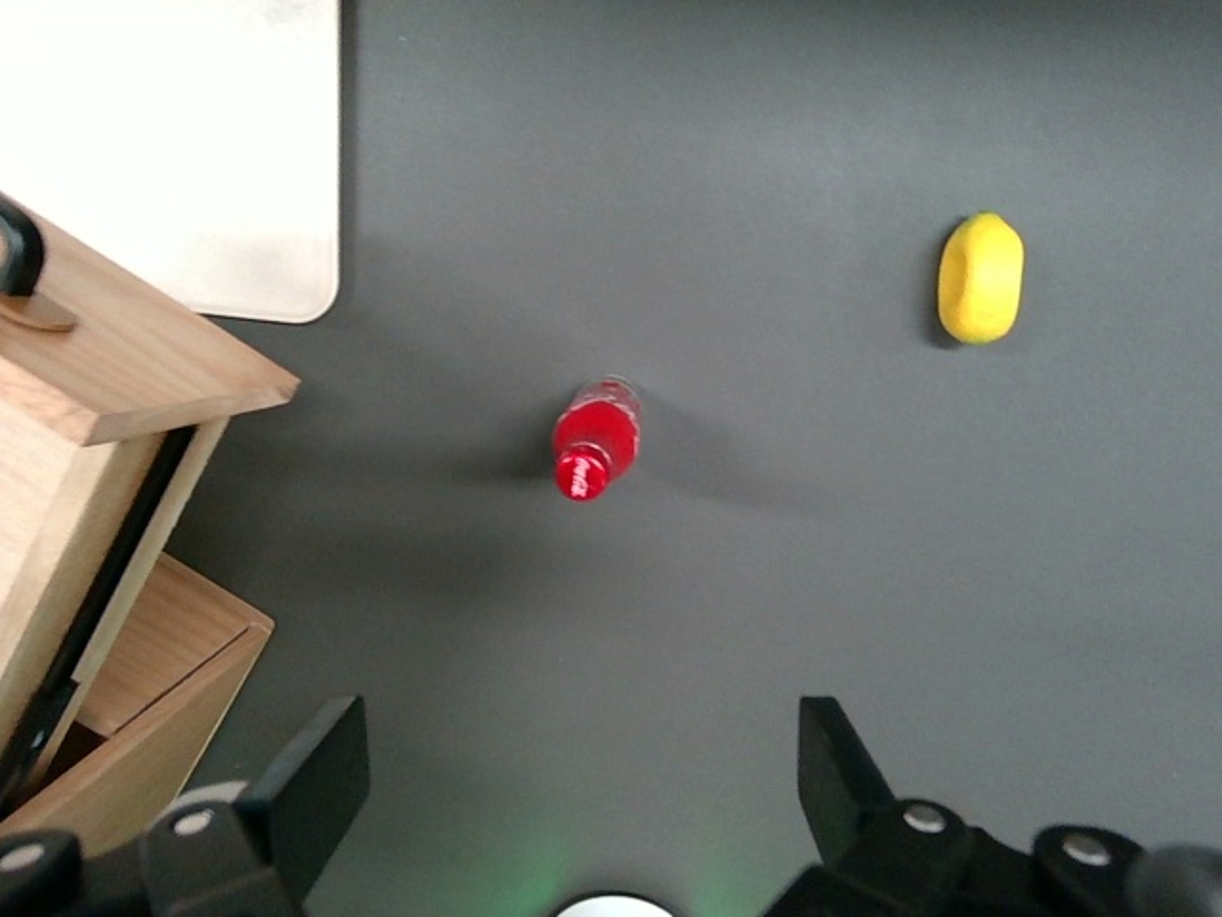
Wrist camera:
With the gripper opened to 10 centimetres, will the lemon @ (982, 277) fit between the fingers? yes
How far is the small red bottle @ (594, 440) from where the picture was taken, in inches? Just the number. 16.3
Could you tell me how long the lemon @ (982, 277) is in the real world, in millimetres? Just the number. 89
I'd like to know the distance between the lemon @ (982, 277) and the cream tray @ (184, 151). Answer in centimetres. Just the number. 56.9
